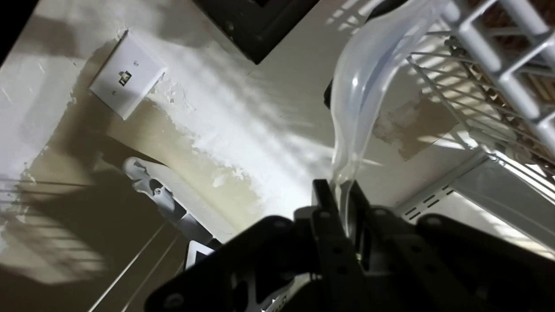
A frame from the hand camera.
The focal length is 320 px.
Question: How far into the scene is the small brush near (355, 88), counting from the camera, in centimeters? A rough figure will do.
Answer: approximately 15 centimeters

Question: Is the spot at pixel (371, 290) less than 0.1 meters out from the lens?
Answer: yes

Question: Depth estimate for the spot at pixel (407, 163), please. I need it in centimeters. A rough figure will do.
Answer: approximately 47 centimeters

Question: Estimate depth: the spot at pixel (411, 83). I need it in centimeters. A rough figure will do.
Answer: approximately 43 centimeters

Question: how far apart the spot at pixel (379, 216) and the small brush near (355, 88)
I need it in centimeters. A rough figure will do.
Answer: approximately 6 centimeters

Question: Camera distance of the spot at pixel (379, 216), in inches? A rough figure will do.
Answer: approximately 5 inches

